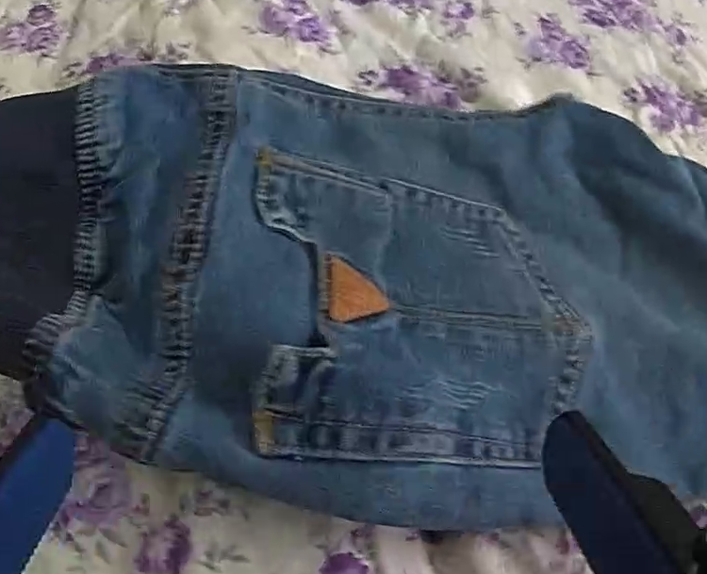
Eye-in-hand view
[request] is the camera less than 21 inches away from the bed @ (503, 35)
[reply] Yes
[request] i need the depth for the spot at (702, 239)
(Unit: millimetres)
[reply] Approximately 224 millimetres.
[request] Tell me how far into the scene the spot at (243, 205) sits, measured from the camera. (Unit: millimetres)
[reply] Approximately 187 millimetres.
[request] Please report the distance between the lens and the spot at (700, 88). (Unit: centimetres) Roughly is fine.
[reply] It's roughly 31 centimetres from the lens.
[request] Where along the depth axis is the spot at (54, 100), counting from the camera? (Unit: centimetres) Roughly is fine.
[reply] The depth is 19 centimetres.
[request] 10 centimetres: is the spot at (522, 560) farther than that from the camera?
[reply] Yes
